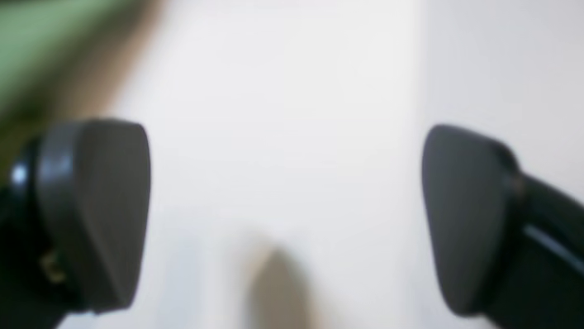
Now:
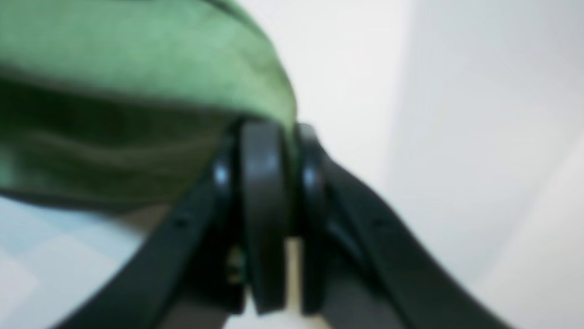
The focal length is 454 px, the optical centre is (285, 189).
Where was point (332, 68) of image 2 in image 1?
[333, 119]
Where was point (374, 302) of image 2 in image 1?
on the gripper
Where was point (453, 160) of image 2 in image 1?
hidden
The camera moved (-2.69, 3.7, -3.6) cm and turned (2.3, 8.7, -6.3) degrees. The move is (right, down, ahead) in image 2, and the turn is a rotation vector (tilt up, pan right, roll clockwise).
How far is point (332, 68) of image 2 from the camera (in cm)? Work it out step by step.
Same point in image 1: (333, 119)
Lens distortion: small
With the camera's turn undone = (333, 119) rotated by (-2.3, -8.7, 6.3) degrees = (270, 140)
Shift in y = 140 - 68 = 72 px
Pixels from centre = 140 - 189 = -49 px
Depth = (focal length × move down - pixels from centre × move ahead) / shift = (454 × 3.7 - (-49) × (-3.6)) / 72 = (1679.8 - 176.4) / 72 = 1503.4 / 72 = 20.9 cm
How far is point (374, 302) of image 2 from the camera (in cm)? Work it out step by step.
Same point in image 1: it moves with the camera, so can't triangulate
Estimated depth ≈ 7.3 cm
